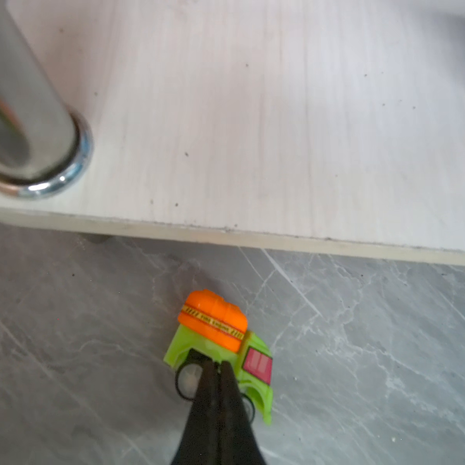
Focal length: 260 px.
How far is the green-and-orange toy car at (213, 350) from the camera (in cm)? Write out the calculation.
Actual size ≈ 4.2 cm
Edges: (174, 337), (271, 369)
Size in pixels = √((271 - 174)² + (369 - 337)²) = 102 px
Depth = focal length × actual size / size in pixels = 260 × 4.2 / 102 = 10.7 cm
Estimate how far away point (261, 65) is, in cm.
9.7
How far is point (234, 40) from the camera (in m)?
0.098
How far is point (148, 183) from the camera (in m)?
0.078
